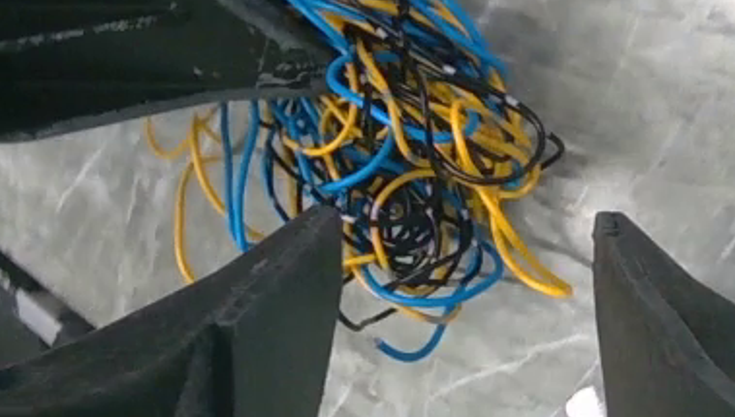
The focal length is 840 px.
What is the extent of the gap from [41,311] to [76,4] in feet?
0.631

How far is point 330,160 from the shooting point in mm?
194

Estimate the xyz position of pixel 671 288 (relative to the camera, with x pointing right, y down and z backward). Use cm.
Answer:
(3.7, 1.0, -10.0)

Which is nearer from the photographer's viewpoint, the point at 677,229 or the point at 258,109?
the point at 677,229

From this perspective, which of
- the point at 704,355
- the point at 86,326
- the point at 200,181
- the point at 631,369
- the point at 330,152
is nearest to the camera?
the point at 704,355

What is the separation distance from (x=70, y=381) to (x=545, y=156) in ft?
0.422

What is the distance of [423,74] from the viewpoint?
173 mm

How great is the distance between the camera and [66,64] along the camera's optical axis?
0.189 metres

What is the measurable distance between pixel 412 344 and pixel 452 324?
0.015 metres

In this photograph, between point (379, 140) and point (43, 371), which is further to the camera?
point (379, 140)

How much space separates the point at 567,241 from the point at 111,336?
0.389ft

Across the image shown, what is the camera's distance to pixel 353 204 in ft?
0.633

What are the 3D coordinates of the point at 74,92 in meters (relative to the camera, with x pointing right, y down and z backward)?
(-0.063, -0.026, -0.192)

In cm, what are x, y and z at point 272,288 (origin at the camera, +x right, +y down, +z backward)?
(-1.1, 0.9, -10.8)

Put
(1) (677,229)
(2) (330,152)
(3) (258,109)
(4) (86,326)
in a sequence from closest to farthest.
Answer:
(1) (677,229)
(2) (330,152)
(3) (258,109)
(4) (86,326)

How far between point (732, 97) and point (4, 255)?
297 mm

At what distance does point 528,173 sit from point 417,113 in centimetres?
2.9

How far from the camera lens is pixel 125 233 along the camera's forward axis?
0.988 feet

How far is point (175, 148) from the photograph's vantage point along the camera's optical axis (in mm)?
277

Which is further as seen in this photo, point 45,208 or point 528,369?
point 45,208

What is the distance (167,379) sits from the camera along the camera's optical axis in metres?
0.080

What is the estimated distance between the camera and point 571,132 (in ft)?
0.606

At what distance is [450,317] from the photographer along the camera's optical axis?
0.213 metres
